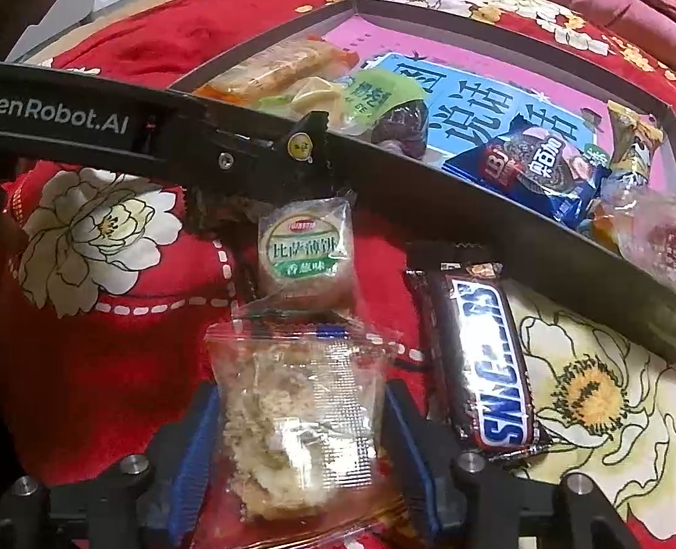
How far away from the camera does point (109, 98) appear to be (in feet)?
0.206

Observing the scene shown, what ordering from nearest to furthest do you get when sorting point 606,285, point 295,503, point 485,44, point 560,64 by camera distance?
point 295,503 < point 606,285 < point 560,64 < point 485,44

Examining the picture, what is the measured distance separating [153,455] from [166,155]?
68 mm

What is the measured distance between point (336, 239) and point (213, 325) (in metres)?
0.053

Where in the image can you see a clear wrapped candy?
(663, 240)

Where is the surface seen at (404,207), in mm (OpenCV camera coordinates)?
(28, -27, 155)

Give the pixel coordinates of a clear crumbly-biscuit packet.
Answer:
[301,416]

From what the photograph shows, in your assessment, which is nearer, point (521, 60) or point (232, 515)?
point (232, 515)

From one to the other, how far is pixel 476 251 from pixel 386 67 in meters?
0.185

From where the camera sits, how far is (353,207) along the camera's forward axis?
16.7cm

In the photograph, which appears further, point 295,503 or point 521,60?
point 521,60

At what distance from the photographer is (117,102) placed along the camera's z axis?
6.4cm

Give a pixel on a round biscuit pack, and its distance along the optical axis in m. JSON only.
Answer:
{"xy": [304, 248], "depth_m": 0.130}

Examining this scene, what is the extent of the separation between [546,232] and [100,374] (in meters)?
0.171

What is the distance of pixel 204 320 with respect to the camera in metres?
0.135

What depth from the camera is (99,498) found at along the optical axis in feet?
0.183

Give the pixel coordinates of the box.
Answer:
(672, 321)

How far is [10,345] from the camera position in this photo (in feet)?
0.391

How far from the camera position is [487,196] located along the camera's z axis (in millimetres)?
130

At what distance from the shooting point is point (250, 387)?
4.17 inches

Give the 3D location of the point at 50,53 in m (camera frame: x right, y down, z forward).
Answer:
(-0.440, -0.361, 0.402)
